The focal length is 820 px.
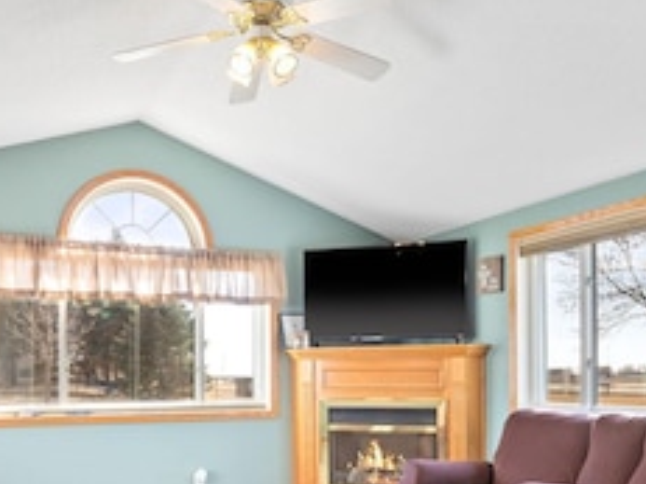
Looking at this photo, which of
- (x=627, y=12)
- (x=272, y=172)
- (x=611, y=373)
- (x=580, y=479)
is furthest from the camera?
(x=272, y=172)

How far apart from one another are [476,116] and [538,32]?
90 cm

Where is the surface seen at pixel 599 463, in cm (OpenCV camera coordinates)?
(134, 109, 393)

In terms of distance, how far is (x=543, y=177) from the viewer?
4874 mm

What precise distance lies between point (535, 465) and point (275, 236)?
103 inches

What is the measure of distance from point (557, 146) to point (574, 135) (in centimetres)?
17

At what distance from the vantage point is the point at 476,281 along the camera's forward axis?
571 cm

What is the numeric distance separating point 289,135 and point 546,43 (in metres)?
1.97

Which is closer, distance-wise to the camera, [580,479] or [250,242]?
[580,479]

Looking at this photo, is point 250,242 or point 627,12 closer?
point 627,12

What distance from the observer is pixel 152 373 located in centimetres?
560

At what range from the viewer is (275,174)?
5906 millimetres

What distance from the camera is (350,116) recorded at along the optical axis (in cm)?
473

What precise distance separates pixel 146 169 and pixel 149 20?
2.05m

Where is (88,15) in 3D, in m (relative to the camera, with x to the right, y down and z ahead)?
(-0.98, -0.91, 3.53)

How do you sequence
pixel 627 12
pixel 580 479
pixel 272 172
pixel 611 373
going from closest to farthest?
pixel 627 12, pixel 580 479, pixel 611 373, pixel 272 172

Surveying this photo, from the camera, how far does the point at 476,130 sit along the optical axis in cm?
452

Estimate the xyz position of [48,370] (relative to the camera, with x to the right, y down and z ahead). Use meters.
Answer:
(-1.83, 0.87, 5.27)

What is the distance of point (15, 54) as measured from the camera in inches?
148

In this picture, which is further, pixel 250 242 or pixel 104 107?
pixel 250 242

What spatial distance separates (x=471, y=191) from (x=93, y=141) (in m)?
2.49

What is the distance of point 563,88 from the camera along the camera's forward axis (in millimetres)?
3898

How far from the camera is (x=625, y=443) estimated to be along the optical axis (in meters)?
3.90
